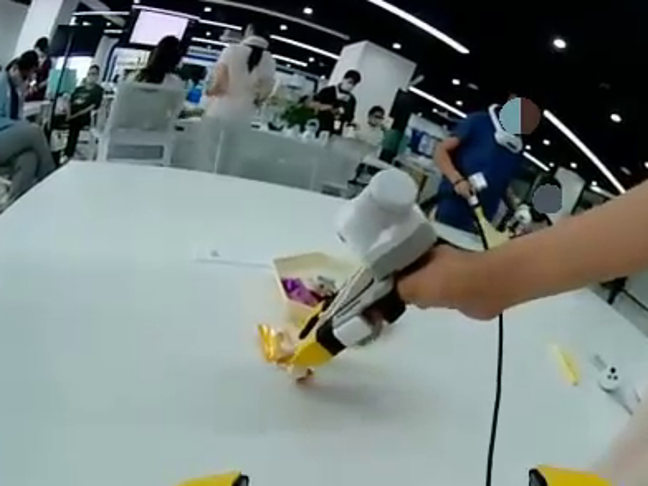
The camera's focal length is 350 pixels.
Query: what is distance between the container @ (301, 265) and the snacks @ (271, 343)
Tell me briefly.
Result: Looks like 0.22 m.
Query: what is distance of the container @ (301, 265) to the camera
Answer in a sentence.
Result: It's 0.59 m away.
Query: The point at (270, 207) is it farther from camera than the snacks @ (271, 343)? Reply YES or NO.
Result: YES
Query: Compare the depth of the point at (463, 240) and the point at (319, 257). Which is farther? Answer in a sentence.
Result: The point at (463, 240), it's more distant.
